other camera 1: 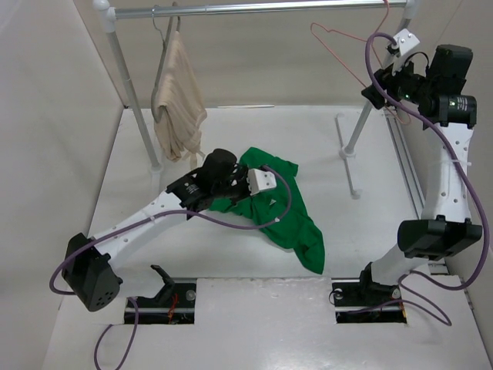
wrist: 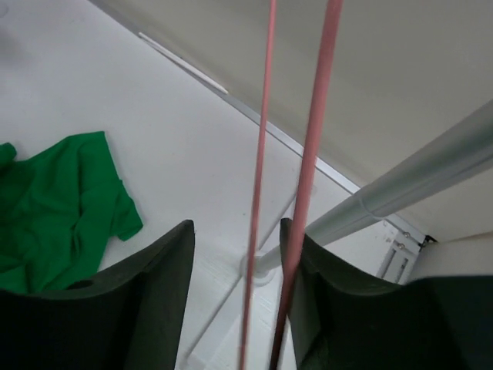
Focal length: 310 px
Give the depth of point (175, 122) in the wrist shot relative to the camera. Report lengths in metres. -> Approx. 0.604m
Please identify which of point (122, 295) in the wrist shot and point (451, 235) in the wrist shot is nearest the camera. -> Point (122, 295) in the wrist shot
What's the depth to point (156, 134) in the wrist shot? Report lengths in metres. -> Approx. 0.587m
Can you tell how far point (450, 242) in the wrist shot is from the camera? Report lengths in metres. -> Approx. 0.596m
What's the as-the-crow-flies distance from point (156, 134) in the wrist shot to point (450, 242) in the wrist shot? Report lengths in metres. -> Approx. 0.615m
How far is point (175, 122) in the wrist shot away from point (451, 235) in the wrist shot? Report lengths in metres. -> Approx. 0.583m
